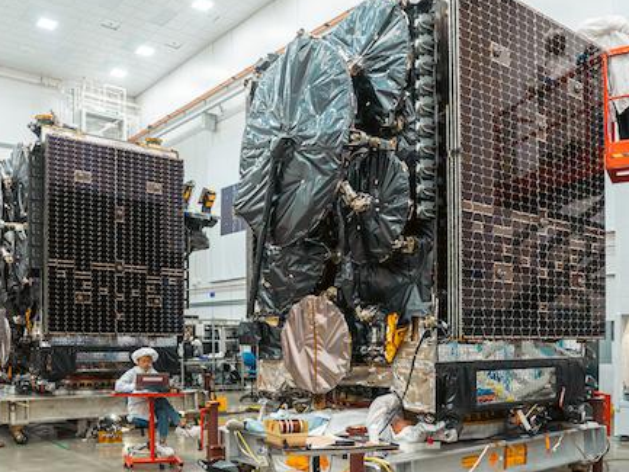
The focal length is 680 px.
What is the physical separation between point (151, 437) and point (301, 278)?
2869 millimetres

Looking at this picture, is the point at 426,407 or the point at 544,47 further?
the point at 544,47

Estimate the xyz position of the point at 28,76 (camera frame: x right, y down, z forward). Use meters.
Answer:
(-8.54, -4.75, 21.34)

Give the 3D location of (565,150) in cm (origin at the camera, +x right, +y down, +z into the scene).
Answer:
(218, -74, 583)

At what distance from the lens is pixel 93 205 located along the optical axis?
9.42 meters

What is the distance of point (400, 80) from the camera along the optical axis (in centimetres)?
503

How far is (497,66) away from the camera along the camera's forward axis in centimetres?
524

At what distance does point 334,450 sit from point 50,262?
6.56 m

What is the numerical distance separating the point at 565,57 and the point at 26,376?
7830 millimetres

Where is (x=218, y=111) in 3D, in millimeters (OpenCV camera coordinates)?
(-2598, -3397, 19142)

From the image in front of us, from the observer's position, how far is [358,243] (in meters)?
5.18

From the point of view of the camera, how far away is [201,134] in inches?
798

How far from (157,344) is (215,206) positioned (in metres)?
10.2

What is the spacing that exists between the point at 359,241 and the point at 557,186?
6.04ft

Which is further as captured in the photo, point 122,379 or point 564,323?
point 122,379

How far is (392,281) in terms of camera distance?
5142mm

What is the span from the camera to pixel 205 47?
760 inches

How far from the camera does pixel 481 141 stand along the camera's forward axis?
5.04 metres

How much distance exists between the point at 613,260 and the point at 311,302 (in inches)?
225

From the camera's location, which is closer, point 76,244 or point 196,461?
point 196,461

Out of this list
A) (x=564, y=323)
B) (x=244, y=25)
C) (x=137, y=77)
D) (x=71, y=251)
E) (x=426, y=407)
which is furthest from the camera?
(x=137, y=77)

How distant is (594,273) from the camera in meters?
6.09

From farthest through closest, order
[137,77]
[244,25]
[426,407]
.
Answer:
[137,77] > [244,25] > [426,407]
